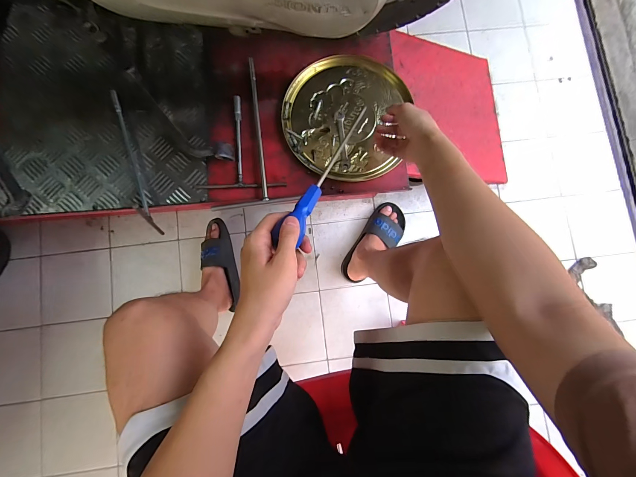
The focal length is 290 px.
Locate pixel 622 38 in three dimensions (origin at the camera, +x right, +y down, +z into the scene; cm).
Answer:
(110.5, -72.6, 106.0)

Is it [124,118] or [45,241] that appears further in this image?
[45,241]

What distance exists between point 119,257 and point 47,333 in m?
0.288

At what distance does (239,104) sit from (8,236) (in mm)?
832

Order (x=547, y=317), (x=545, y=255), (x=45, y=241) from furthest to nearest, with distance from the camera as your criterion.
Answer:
(x=45, y=241), (x=545, y=255), (x=547, y=317)

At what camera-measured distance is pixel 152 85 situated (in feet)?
1.952

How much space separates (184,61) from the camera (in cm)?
60.6

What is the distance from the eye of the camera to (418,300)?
15.60 inches

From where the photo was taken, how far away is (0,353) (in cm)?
84.4

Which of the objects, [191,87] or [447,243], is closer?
[447,243]

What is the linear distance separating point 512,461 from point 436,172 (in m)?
0.345

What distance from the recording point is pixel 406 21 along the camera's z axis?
53.3 cm

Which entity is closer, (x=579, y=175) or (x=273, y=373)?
(x=273, y=373)

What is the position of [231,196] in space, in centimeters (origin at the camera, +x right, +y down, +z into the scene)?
(-16.5, -8.1, 55.9)

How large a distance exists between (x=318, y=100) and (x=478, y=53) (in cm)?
76.1

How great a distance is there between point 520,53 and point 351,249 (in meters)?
0.875

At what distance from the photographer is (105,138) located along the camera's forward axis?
22.68 inches

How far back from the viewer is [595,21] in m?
1.059

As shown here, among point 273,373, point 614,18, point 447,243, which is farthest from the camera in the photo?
point 614,18

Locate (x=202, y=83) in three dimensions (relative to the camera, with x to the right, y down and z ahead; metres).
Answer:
(-0.235, -0.316, 0.598)

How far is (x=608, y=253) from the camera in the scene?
35.96 inches

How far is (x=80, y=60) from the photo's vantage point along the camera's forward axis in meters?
0.598

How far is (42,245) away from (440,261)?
1.084 metres
